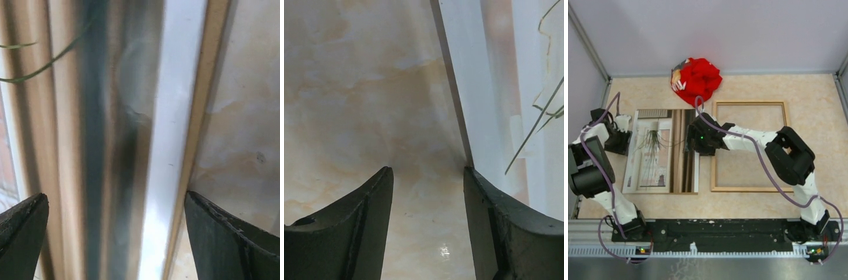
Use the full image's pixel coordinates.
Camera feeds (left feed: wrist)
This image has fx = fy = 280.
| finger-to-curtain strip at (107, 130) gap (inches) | 1.4 |
